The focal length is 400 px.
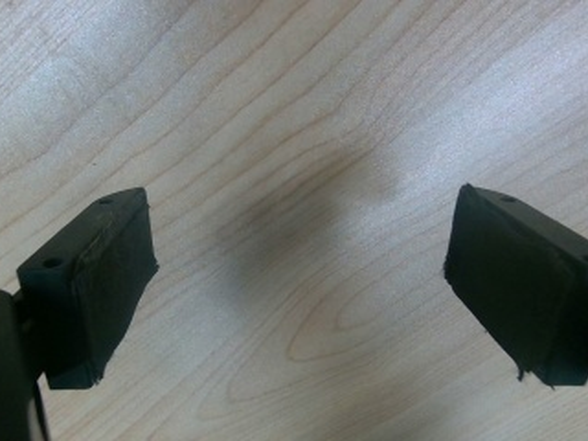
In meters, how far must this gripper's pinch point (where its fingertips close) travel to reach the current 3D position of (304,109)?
0.037

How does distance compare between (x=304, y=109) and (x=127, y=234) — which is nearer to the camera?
(x=127, y=234)

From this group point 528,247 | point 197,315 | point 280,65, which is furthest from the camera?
point 197,315

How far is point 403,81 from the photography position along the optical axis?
0.418ft

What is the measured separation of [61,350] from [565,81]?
15.6 centimetres

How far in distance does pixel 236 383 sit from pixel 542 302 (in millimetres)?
115

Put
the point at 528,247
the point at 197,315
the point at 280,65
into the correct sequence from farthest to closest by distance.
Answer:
the point at 197,315 > the point at 280,65 > the point at 528,247

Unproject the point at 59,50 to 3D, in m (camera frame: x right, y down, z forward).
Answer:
(-0.073, -0.053, 0.119)

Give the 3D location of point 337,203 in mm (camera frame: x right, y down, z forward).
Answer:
(14, -6, 137)

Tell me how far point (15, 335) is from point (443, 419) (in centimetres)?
15.8

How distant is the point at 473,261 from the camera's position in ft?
0.318

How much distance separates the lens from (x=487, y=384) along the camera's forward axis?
0.159m

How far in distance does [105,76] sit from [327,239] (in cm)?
9.0

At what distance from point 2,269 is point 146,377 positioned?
0.066 metres

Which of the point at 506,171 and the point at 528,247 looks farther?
the point at 506,171

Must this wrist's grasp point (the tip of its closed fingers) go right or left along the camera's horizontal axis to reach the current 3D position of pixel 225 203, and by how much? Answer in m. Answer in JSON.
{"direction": "left", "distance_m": 0.023}

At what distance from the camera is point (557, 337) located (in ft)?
0.239

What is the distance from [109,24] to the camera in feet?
0.388

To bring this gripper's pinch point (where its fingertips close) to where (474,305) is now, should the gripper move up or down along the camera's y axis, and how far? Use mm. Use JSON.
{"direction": "down", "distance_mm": 25}

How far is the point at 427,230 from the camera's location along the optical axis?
0.141 metres

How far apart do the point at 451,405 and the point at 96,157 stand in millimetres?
162

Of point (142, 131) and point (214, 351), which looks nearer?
point (142, 131)

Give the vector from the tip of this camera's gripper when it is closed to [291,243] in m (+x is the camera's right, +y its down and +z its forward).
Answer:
(0.000, 0.013, 0.032)

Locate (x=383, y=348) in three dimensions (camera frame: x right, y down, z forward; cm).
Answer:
(3.3, 4.8, 15.2)

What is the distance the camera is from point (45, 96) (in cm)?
12.3

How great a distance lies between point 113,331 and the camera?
0.261 feet

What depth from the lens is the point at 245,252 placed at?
0.458 feet
